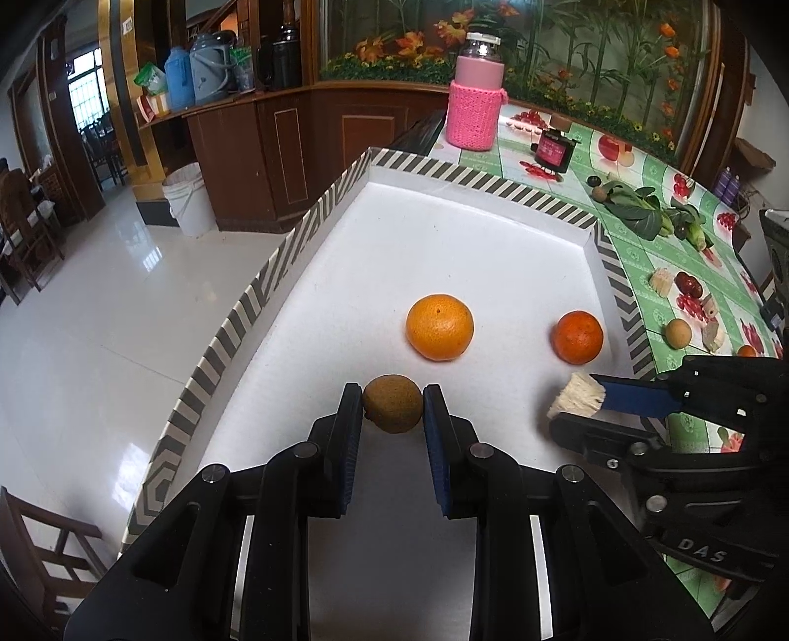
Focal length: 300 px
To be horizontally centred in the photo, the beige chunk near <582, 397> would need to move left.
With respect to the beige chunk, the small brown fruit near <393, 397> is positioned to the left in the frame.
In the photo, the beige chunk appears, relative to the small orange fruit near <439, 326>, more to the right.
